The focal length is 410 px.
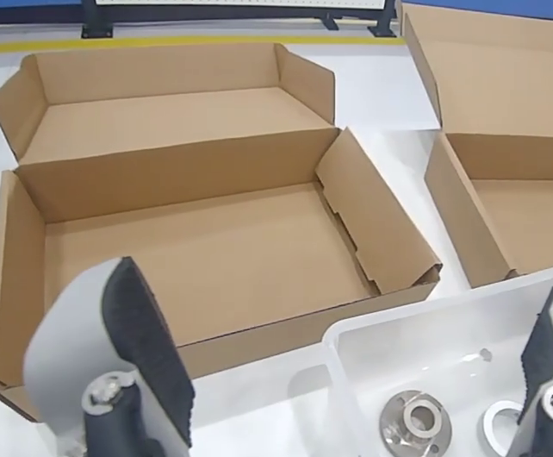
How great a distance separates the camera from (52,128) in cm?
49.7

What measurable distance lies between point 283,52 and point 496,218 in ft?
1.148

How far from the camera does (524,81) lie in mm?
540

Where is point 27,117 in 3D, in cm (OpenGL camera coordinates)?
(-26.6, 11.7, -47.9)

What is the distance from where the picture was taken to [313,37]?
1853 millimetres

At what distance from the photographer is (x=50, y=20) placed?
5.462 ft

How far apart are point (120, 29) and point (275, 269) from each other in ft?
5.504

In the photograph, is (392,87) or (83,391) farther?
(392,87)

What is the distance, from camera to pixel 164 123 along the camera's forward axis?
0.509 metres

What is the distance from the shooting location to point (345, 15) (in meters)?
1.835

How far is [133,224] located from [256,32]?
1.577 m

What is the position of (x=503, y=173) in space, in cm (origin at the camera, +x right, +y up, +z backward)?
(29.5, 7.3, -51.5)

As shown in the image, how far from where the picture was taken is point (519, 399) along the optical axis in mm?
318

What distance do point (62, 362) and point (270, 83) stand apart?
57.6cm

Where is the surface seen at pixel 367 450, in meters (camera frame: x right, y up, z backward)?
(0.049, -0.122, -0.212)

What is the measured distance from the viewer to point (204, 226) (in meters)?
0.449

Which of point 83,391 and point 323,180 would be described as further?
point 323,180

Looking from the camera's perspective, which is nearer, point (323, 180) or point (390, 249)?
point (390, 249)

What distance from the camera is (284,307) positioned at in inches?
15.05

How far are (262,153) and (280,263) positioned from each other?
0.413 feet

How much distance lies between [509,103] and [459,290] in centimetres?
27.7

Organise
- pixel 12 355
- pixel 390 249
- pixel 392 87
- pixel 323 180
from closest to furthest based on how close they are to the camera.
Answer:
pixel 12 355 → pixel 390 249 → pixel 323 180 → pixel 392 87

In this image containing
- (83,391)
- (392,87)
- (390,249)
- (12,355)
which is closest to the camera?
(83,391)
